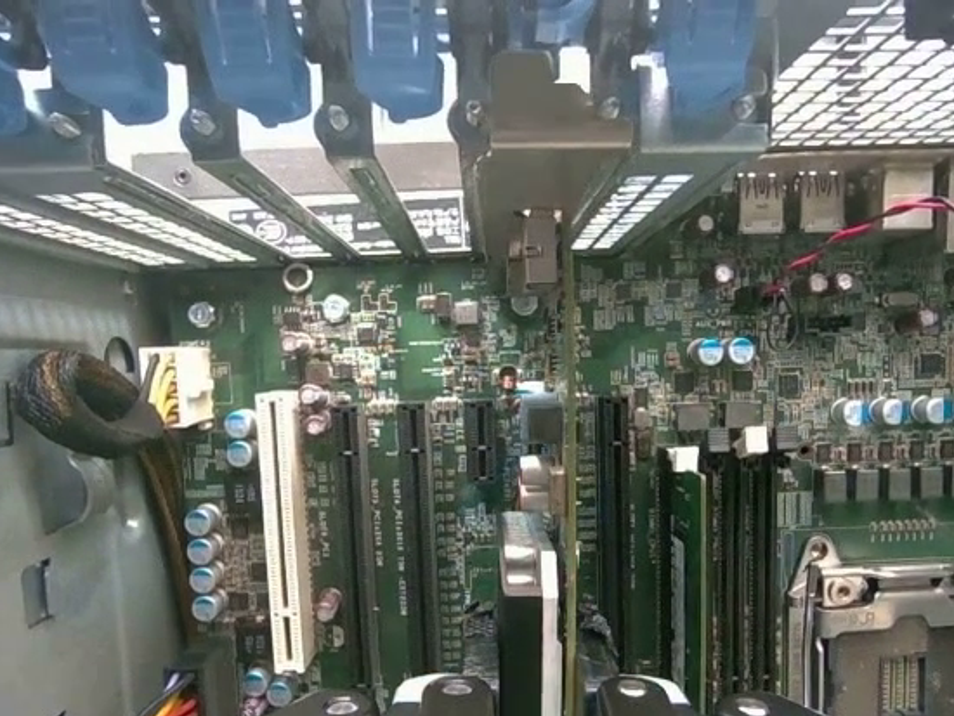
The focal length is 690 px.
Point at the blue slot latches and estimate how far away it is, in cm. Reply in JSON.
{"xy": [398, 52], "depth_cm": 9.0}
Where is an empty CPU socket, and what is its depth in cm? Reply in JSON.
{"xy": [899, 650], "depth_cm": 22.2}
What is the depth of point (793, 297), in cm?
21.1
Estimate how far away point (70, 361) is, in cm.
15.5
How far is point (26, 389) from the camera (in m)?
0.149
